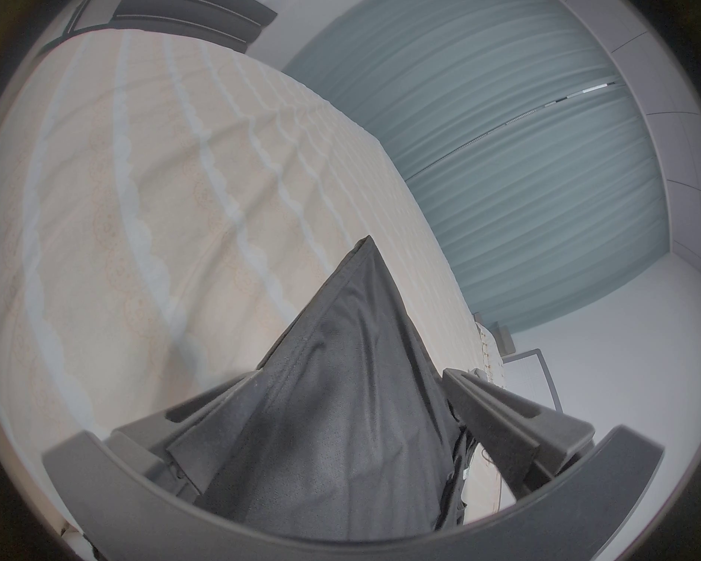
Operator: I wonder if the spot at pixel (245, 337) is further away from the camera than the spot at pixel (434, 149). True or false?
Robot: false
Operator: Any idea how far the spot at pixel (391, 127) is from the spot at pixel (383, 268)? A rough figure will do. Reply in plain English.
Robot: I'd say 148 cm.
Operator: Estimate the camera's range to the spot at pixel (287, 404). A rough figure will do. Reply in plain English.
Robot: Roughly 11 cm.
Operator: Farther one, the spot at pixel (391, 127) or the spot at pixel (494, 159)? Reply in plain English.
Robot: The spot at pixel (391, 127), it's more distant.
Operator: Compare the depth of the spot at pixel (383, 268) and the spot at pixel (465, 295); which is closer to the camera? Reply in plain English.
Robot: That's the spot at pixel (383, 268).
